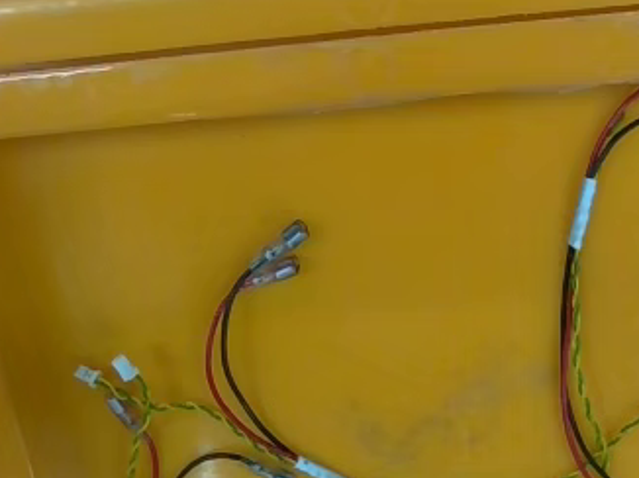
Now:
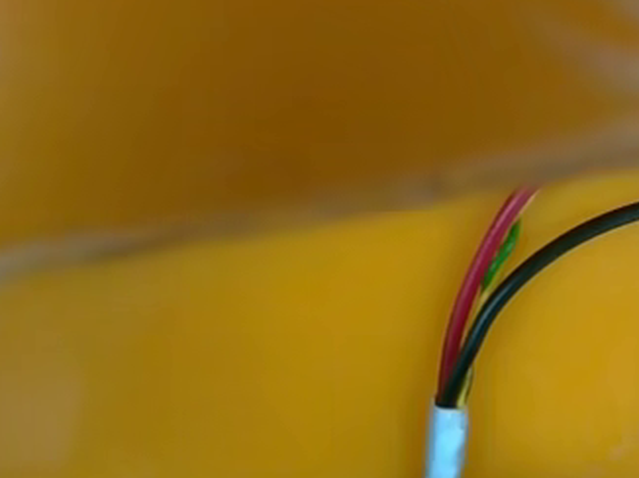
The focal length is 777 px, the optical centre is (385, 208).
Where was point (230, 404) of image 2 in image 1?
[506, 171]
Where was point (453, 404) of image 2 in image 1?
[593, 177]
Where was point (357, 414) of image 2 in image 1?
[554, 179]
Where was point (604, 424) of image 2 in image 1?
out of view
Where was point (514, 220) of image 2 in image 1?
[625, 109]
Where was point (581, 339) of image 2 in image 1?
out of view
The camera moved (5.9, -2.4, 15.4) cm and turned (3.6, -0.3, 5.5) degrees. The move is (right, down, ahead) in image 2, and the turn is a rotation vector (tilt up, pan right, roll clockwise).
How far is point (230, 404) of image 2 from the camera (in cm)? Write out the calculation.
Match in image 1: (506, 171)
Lens distortion: small
With the camera's turn undone = (506, 171) rotated by (-3.6, 0.3, -5.5) degrees = (508, 208)
Disparity in x = 508 - 230 = 278 px
Pixels from centre = 508 - 385 = 123 px
Depth = (focal length * move right - pixels from centre * move ahead) / disparity = (777 * 5.9 - 123 * 15.4) / 278 = (4584.3 - 1894.2) / 278 = 2690.1 / 278 = 9.7 cm
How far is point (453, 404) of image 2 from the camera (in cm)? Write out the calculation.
Match in image 1: (593, 177)
Lens distortion: small
With the camera's turn undone = (593, 177) rotated by (-3.6, 0.3, -5.5) degrees = (595, 206)
Disparity in y = 206 - 404 = -198 px
Pixels from centre = 206 - 208 = -2 px
Depth = (focal length * move down - pixels from centre * move ahead) / disparity = (777 * (-2.4) - (-2) * 15.4) / (-198) = (-1864.8 - (-30.8)) / (-198) = -1834 / (-198) = 9.3 cm
